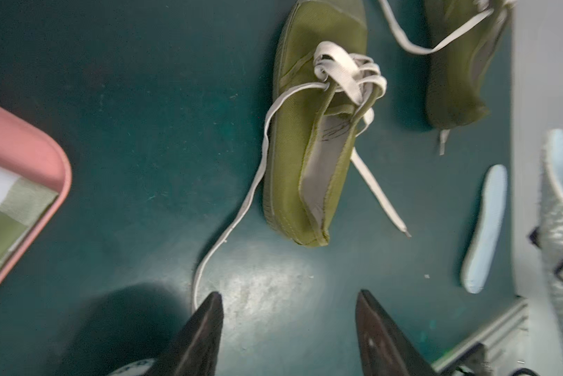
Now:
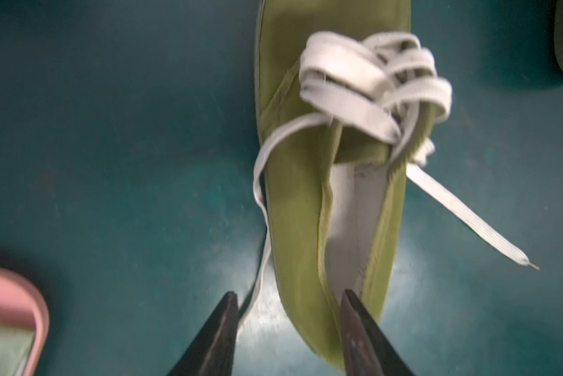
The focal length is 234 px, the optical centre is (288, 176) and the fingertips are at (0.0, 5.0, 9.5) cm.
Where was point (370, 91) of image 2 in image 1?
[352, 75]
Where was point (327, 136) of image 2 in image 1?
[323, 97]
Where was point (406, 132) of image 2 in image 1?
[364, 99]
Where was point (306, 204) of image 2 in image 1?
[298, 140]
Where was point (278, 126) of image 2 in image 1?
[293, 86]
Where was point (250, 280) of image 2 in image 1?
[238, 201]
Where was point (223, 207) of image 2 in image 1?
[231, 138]
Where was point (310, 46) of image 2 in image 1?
[322, 45]
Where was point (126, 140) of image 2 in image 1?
[174, 67]
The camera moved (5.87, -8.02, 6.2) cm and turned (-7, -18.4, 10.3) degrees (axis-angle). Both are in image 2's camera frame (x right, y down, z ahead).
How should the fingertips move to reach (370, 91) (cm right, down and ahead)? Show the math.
Match in image 1: (352, 75)
Lens distortion: small, but non-square pixels can throw off triangulation
Estimated depth ≈ 9.9 cm
Right of the camera ≈ 3.5 cm
Down from the camera ≈ -3.3 cm
Offset = (right, down, depth) − fingertips = (3.5, -3.3, 9.9) − (0.0, 5.0, 9.5) = (3.5, -8.3, 0.4) cm
Between the fingers? no
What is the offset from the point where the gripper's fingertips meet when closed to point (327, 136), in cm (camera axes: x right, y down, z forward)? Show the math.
Match in image 1: (323, 97)
Lens distortion: small
Without the rotation = (323, 97) rotated by (7, 18.4, -10.3) degrees = (390, 40)
Shift in y = 40 − 136 = -96 px
Pixels from centre = 40 − 176 = -136 px
Depth = (focal length × move down − pixels from centre × move ahead) ÷ shift = (234 × (-8.02) − (-136) × 6.2) ÷ (-96) = (-1876.68 − (-843.2)) ÷ (-96) = -1033.48 ÷ (-96) = 10.8 cm
Right of the camera = (x − centre x) × depth ÷ focal length = (327 − 288) × 10.8 ÷ 234 = 1.8 cm
Down from the camera = (y − centre y) × depth ÷ focal length = (136 − 176) × 10.8 ÷ 234 = -1.8 cm
Offset = (right, down, depth) − fingertips = (1.8, -1.8, 10.8) − (0.0, 5.0, 9.5) = (1.8, -6.8, 1.3) cm
Between the fingers? no
